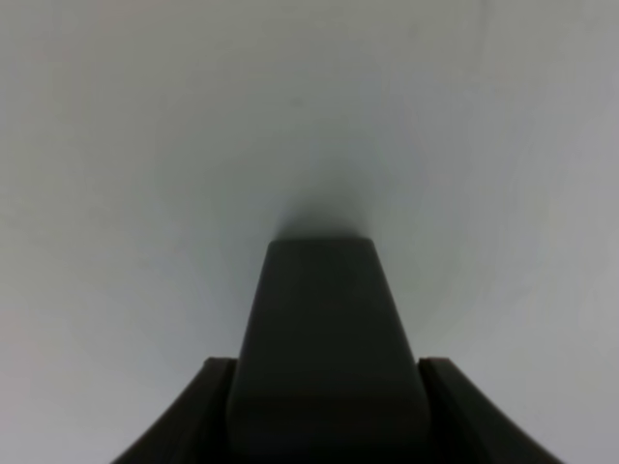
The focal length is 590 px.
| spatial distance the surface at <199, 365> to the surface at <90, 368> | 3.5 centimeters. |
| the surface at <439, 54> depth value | 16.6 centimeters. |
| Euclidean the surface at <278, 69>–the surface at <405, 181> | 5.0 centimeters. |
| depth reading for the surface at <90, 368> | 19.0 centimeters. |
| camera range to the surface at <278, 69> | 16.5 centimeters. |
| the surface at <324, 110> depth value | 16.9 centimeters. |
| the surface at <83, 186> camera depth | 17.3 centimeters. |
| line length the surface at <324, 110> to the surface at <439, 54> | 3.6 centimeters. |
